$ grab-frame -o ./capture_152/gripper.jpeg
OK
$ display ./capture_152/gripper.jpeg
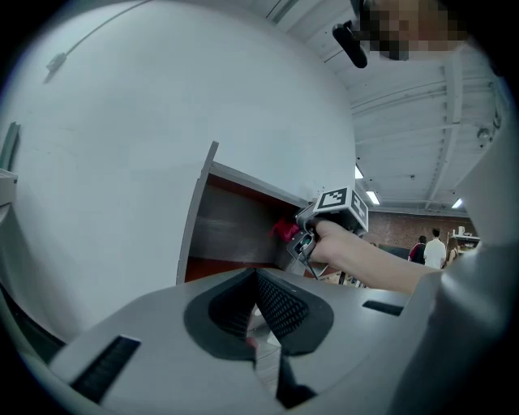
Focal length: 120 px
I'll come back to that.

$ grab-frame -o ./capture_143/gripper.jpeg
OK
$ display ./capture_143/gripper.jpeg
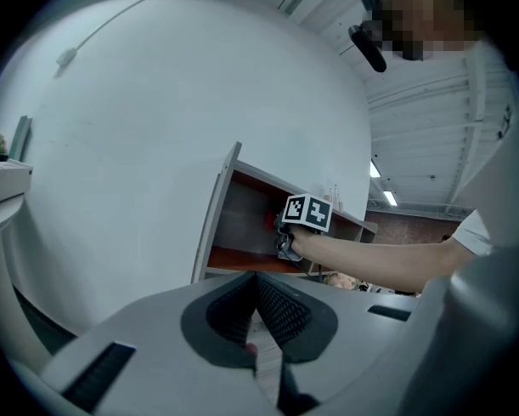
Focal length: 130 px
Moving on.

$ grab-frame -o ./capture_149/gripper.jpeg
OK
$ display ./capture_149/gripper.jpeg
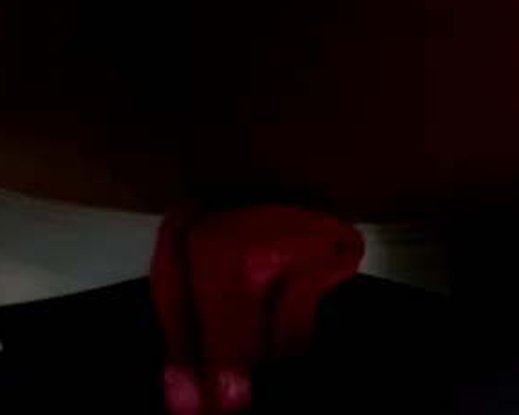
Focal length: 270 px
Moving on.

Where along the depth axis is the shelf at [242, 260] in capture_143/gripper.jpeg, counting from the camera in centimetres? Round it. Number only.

33

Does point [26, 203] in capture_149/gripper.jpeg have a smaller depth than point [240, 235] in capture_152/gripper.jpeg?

Yes

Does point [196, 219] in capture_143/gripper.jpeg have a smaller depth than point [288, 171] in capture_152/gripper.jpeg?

Yes

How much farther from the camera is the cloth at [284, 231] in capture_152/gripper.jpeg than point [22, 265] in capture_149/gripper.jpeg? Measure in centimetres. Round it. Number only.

19

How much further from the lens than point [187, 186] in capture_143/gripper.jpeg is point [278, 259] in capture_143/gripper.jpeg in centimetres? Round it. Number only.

9

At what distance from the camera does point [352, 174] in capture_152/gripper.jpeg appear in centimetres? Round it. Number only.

79

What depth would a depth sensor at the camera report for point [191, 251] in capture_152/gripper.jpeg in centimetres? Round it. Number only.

29

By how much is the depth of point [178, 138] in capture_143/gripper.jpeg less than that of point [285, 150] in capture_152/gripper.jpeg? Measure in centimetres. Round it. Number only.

14

